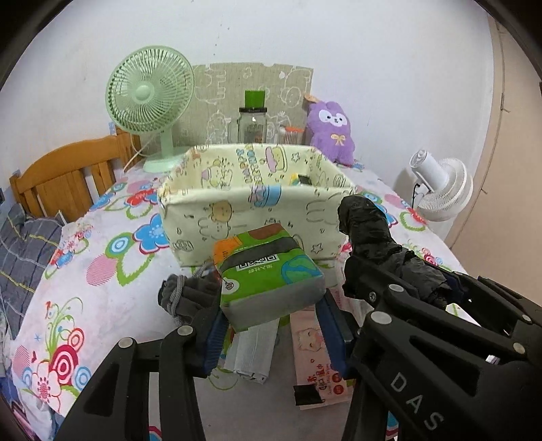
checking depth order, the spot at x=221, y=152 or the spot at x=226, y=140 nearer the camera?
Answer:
spot at x=221, y=152
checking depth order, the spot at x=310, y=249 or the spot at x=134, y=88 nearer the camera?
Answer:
spot at x=310, y=249
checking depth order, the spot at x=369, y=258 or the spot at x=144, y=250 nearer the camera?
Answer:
spot at x=369, y=258
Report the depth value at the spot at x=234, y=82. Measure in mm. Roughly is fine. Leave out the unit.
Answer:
488
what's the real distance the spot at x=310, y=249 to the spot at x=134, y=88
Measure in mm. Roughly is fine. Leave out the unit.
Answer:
459
